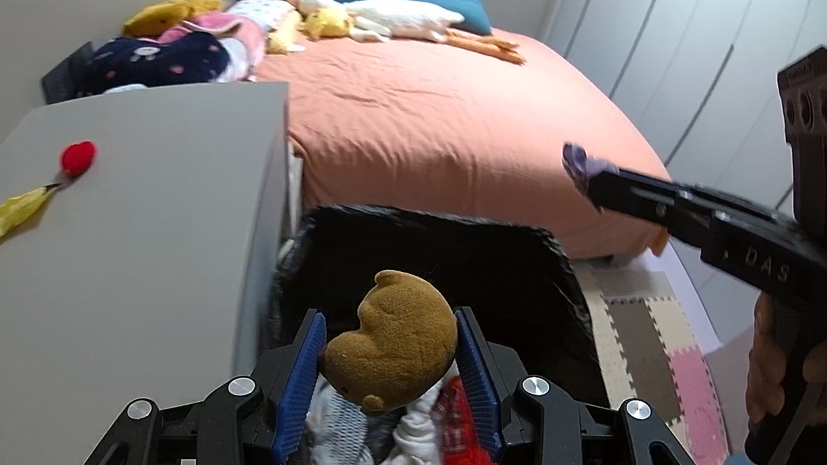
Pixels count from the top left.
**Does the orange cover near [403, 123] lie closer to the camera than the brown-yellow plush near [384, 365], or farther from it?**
farther

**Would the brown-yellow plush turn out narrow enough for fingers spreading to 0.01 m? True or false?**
False

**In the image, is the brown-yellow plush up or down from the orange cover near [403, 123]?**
down

